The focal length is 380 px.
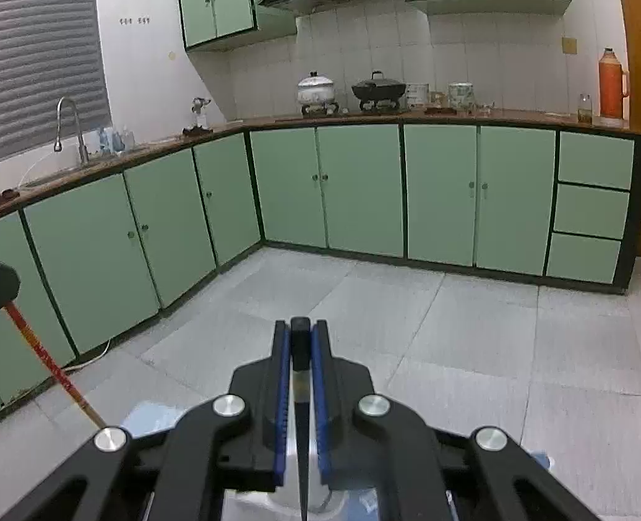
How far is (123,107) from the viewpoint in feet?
6.289

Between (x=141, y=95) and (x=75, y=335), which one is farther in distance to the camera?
(x=141, y=95)

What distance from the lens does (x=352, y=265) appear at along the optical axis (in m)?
2.090

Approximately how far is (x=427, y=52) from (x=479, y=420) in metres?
1.909

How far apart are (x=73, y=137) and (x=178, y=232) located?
0.830 metres

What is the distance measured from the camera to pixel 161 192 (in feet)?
5.424

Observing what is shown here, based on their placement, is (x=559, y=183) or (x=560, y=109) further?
(x=560, y=109)

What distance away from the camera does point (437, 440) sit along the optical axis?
7.0 centimetres

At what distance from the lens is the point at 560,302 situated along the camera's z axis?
1494 millimetres

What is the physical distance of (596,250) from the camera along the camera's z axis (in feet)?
4.657

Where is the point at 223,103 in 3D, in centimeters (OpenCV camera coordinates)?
(-72.0, -118.0, 261.3)

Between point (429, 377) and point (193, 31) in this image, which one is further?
point (193, 31)

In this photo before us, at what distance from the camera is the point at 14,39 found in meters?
1.210

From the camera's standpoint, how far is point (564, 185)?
4.562 ft

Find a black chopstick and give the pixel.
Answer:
[302, 455]

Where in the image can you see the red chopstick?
[51, 367]

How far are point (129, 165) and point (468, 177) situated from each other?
4.996ft

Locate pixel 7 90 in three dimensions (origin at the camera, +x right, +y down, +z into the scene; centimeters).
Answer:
(-156.8, -84.0, 127.4)

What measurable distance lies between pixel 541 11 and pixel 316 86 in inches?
53.80
